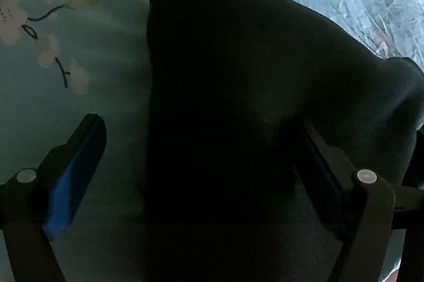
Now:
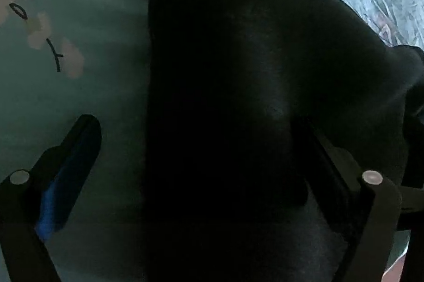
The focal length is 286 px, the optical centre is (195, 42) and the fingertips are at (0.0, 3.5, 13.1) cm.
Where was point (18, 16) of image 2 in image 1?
[29, 37]
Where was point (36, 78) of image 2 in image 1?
[45, 94]
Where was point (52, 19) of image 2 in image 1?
[60, 40]
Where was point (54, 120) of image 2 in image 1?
[61, 131]
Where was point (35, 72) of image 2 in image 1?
[45, 88]
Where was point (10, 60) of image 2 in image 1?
[22, 76]
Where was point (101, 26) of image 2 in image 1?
[105, 47]
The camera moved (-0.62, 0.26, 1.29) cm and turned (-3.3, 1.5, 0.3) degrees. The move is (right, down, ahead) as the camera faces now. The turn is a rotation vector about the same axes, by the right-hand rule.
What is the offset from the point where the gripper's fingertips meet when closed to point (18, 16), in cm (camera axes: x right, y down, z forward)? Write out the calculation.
In image 1: (29, 37)
Lens distortion: too large to triangulate
Estimated depth ≈ 12.5 cm
Right of the camera ≈ -9.0 cm
Down from the camera ≈ -1.3 cm
Offset = (right, down, depth) - fingertips = (-9.0, -1.3, 12.5) - (0.0, 3.5, 13.1) = (-9.0, -4.8, -0.6) cm
Between the fingers? no
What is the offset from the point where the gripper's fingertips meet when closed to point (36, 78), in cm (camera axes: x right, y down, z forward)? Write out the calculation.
In image 1: (45, 94)
Lens distortion: too large to triangulate
Estimated depth ≈ 11.8 cm
Right of the camera ≈ -7.4 cm
Down from the camera ≈ 1.7 cm
Offset = (right, down, depth) - fingertips = (-7.4, 1.7, 11.8) - (0.0, 3.5, 13.1) = (-7.4, -1.8, -1.3) cm
Between the fingers? no
